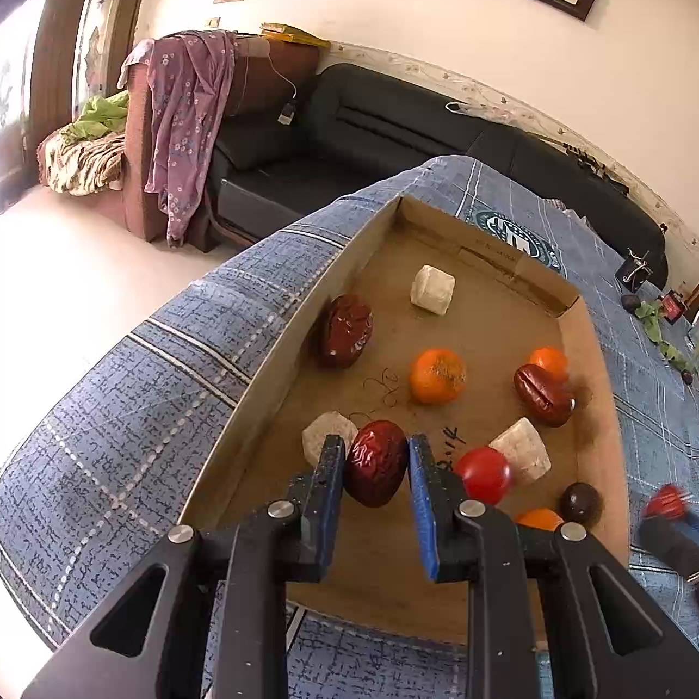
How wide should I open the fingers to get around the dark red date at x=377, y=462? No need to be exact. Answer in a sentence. The width across the dark red date at x=377, y=462 works out to 2 centimetres.
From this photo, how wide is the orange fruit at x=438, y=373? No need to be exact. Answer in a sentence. The breadth of the orange fruit at x=438, y=373 is about 3 centimetres.
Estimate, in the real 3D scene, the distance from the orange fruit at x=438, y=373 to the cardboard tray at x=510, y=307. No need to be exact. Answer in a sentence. Measured point to point, the orange fruit at x=438, y=373 and the cardboard tray at x=510, y=307 are 15 centimetres apart.
